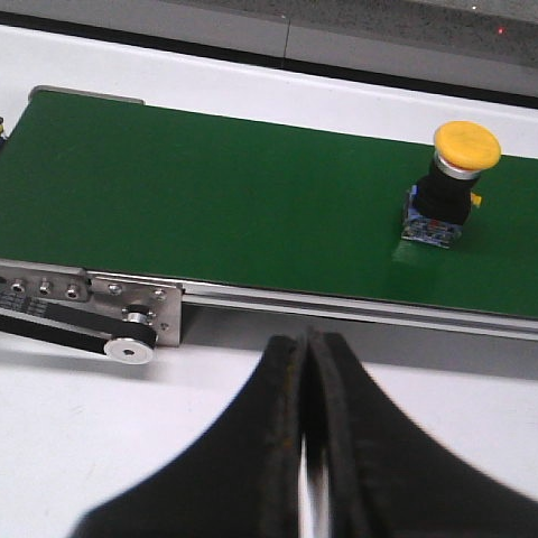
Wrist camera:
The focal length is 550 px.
[request] Picture the camera frozen in place: which way must the yellow button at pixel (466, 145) move to reach the horizontal centre of the image?
[reply] left
[request] if the fingers only open to 1.7 centimetres, is the yellow button too wide for them?
[reply] yes
